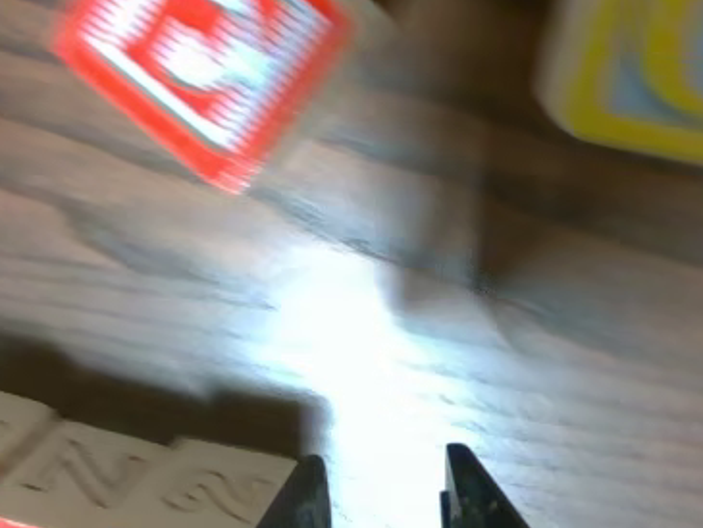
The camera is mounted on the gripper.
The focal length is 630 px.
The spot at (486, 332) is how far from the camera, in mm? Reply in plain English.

The distance from the camera to the spot at (486, 332) is 117 millimeters.

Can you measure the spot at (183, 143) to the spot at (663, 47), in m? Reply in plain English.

The distance of the spot at (183, 143) from the spot at (663, 47) is about 0.059 meters.

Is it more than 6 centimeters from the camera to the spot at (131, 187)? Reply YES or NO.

YES

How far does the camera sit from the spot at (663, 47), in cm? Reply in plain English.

From where the picture was taken, the spot at (663, 47) is about 6.8 centimeters away.

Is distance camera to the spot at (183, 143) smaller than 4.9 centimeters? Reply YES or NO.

NO

